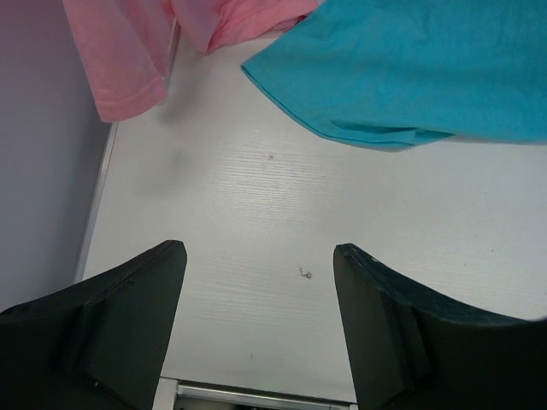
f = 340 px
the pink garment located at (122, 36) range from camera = 28.4 cm
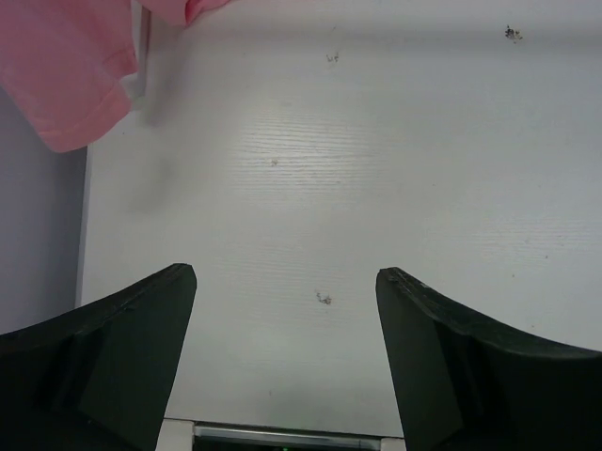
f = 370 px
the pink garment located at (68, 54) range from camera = 25.9 cm
